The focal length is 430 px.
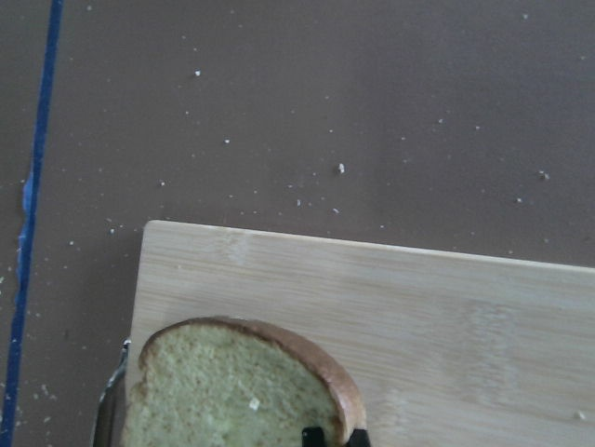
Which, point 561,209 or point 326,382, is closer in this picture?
point 326,382

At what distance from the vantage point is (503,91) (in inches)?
7.31

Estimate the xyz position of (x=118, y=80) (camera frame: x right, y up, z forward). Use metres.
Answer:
(-0.106, 0.083, 0.253)

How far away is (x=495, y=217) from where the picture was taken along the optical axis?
18.3 cm

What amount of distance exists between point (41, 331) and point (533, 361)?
0.853 ft

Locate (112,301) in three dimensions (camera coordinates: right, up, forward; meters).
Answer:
(-0.105, -0.044, 0.242)

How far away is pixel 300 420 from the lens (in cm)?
15.1

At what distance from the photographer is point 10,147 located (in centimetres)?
27.6

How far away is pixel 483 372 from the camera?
0.16 m

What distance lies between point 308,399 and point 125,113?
191 millimetres

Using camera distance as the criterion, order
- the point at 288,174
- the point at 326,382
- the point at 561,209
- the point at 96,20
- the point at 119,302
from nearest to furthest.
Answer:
the point at 326,382, the point at 561,209, the point at 288,174, the point at 119,302, the point at 96,20

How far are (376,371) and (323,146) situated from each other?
10.5 cm

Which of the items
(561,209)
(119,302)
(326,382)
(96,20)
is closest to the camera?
(326,382)

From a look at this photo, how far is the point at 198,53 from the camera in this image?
9.33 inches

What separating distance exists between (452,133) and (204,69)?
0.443 ft

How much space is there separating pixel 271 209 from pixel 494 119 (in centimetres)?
11.0

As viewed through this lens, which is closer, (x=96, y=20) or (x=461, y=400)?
(x=461, y=400)

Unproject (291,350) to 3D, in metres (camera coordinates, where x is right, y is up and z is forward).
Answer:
(-0.003, -0.046, 0.154)

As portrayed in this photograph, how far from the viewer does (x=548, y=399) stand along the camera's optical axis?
0.16 metres

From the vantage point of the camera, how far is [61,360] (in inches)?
9.84

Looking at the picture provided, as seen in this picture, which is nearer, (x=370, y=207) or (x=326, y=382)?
(x=326, y=382)

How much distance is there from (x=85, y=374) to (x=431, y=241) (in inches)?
7.98

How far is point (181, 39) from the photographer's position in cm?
24.1
